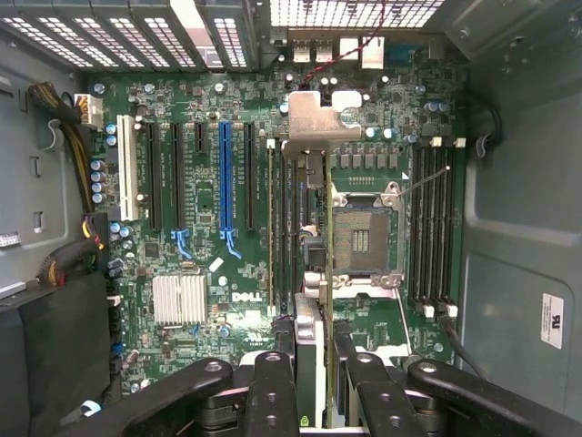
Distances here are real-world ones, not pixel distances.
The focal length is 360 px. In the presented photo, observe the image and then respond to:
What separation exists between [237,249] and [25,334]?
159 mm

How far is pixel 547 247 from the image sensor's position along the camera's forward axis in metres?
0.218

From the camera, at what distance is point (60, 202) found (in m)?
0.274

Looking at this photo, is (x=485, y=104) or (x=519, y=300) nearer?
(x=519, y=300)

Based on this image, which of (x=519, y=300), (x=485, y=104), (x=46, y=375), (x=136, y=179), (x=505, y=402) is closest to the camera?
(x=505, y=402)

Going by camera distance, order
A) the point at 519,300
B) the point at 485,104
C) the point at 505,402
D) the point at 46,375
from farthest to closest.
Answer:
the point at 485,104, the point at 519,300, the point at 46,375, the point at 505,402

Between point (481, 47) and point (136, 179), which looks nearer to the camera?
point (481, 47)

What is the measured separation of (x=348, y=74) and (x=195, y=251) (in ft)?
0.658

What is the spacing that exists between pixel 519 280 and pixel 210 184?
24.6cm

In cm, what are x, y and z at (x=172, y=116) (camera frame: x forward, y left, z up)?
(30.2, 10.0, 9.0)

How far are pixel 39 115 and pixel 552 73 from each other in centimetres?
33.7

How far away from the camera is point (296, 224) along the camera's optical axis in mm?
310

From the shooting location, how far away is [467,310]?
0.311 metres

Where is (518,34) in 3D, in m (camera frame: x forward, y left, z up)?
(0.211, -0.137, 0.113)

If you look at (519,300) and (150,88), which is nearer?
(519,300)

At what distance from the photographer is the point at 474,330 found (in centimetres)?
30.2

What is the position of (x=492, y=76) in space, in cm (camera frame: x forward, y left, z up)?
(27.2, -15.6, 11.3)

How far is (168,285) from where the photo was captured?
30.8 centimetres

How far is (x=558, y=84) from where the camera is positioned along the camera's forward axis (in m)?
0.208

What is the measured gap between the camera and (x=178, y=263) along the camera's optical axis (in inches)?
12.34

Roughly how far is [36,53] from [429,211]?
325 millimetres

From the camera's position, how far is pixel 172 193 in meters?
0.307

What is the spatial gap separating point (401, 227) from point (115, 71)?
0.276 meters
